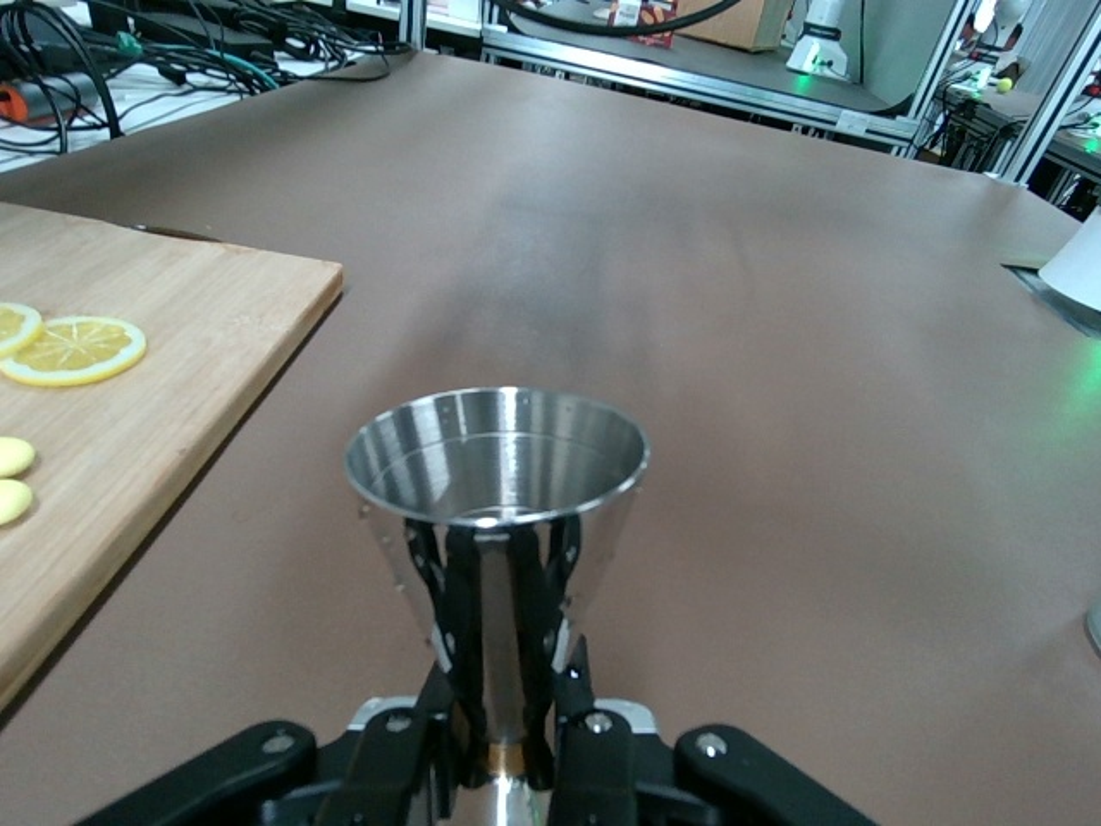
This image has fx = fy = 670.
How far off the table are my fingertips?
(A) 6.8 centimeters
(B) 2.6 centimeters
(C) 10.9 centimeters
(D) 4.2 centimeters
(A) 6.8 centimeters
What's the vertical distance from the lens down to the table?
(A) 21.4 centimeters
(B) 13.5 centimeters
(A) 21.4 centimeters
